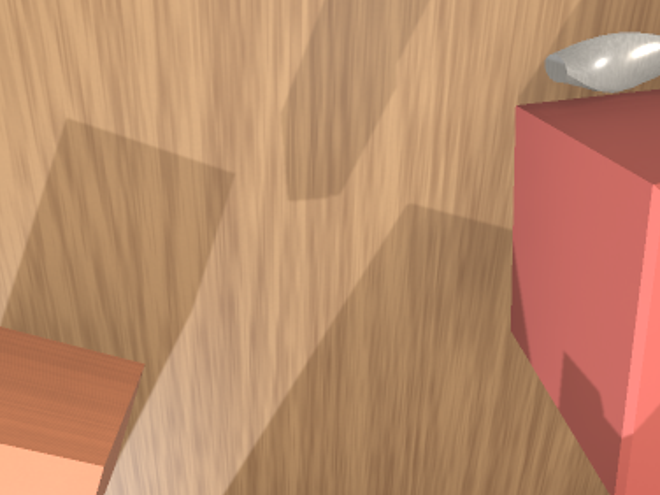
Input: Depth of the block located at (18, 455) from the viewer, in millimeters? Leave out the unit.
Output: 113
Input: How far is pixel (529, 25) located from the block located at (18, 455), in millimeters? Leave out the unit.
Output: 128
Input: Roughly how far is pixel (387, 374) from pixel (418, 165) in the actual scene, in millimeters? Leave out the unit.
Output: 54
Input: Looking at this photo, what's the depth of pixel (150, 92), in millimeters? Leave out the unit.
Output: 120
